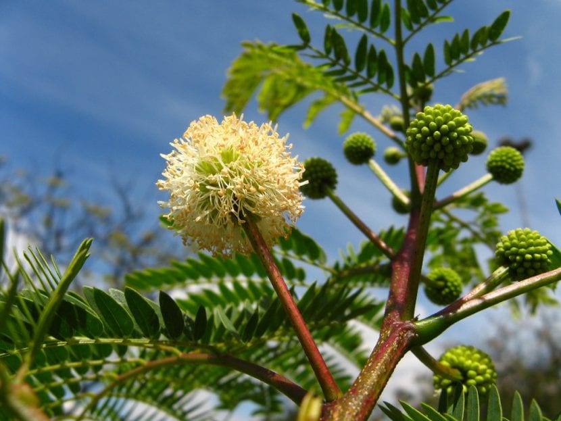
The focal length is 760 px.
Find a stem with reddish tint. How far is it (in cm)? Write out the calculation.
Position in the image: (292, 311)
Edge pixels: (246, 218), (335, 398)
Span in the image = sqrt((335 - 246)**2 + (398 - 218)**2) = 201 px
Physical span ~ 2.7 cm
Distance = focal length * physical span / span in the image = 760 * 2.7 / 201 = 10.2 cm
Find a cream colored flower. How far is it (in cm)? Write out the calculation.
Position in the image: (231, 183)
Edge pixels: (159, 187), (299, 180)
Span in the image = sqrt((299 - 159)**2 + (187 - 180)**2) = 140 px
Physical span ~ 2.2 cm
Distance = focal length * physical span / span in the image = 760 * 2.2 / 140 = 11.9 cm
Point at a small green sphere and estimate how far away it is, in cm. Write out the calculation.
Position in the image: (439, 137)
Edge pixels: (406, 135), (472, 139)
Span in the image = sqrt((472 - 406)**2 + (139 - 135)**2) = 66 px
Physical span ~ 1.0 cm
Distance = focal length * physical span / span in the image = 760 * 1.0 / 66 = 11.5 cm
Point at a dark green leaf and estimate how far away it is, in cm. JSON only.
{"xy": [142, 313], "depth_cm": 11.0}
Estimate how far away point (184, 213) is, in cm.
12.2
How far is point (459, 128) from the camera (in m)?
0.116
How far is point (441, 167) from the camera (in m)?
0.117
